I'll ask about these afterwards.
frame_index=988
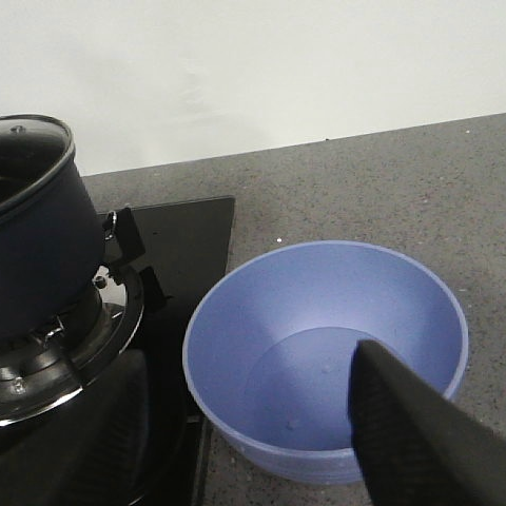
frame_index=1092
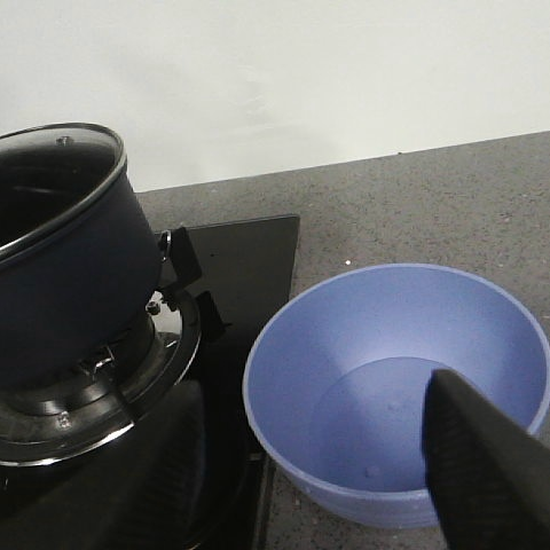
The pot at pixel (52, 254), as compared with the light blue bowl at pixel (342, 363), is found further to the left in the image.
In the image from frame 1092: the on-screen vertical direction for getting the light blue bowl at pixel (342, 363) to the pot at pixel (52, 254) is up
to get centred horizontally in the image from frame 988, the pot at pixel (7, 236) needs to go right.
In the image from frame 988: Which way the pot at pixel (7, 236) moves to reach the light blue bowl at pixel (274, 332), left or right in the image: right.
